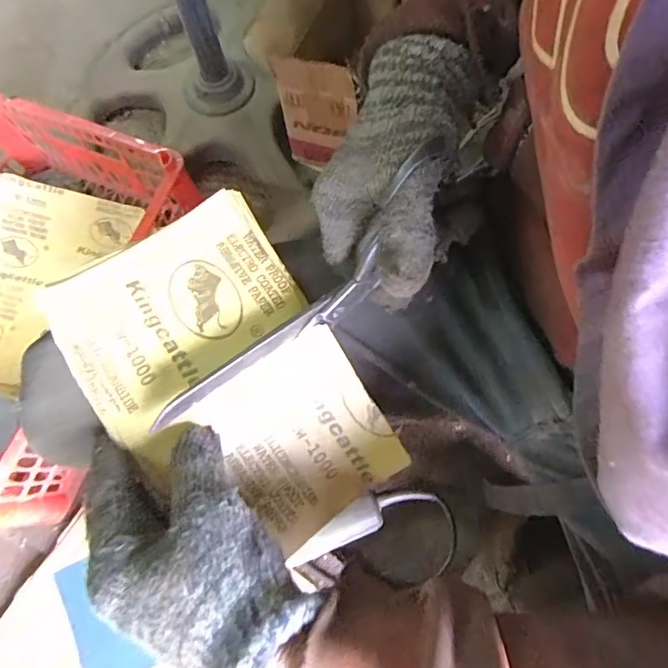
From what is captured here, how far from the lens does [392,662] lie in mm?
201

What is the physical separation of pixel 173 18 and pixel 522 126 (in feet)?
2.23

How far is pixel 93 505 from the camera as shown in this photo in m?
0.25

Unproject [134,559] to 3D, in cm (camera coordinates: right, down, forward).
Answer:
(-9.5, 10.7, 22.9)

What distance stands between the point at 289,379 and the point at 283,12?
464mm

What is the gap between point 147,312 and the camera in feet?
1.03

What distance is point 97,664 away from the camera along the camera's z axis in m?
0.44

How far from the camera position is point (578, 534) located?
13.35 inches

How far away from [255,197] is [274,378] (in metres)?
0.47

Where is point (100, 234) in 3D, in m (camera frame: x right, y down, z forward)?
(-0.315, -0.133, 0.650)

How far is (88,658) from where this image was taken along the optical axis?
1.459 feet

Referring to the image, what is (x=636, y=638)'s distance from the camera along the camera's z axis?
8.31 inches

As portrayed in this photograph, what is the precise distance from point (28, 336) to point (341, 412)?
0.50m

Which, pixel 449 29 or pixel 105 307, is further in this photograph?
pixel 105 307

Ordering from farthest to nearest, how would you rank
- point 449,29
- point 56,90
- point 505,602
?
point 56,90 > point 505,602 > point 449,29

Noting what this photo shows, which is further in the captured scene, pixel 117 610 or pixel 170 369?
pixel 170 369

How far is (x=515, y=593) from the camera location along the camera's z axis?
444mm

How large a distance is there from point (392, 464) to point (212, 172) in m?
0.56

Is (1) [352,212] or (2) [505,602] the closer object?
(1) [352,212]

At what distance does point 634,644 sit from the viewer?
0.21 metres

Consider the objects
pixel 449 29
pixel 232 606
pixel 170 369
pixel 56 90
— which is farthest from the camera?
pixel 56 90

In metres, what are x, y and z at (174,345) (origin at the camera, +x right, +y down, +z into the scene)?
(-0.102, 0.007, 0.308)

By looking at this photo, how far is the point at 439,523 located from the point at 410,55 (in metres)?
0.51
